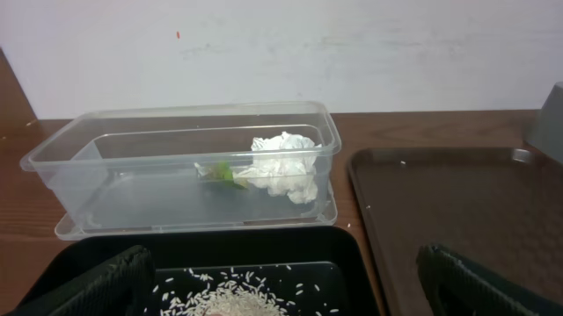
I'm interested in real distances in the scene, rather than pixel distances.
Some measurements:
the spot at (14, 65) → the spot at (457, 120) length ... 89.0 cm
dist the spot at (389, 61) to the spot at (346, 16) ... 12.1 cm
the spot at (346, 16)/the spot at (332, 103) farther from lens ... the spot at (332, 103)
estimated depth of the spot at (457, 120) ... 56.4 cm
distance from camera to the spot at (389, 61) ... 55.6 cm
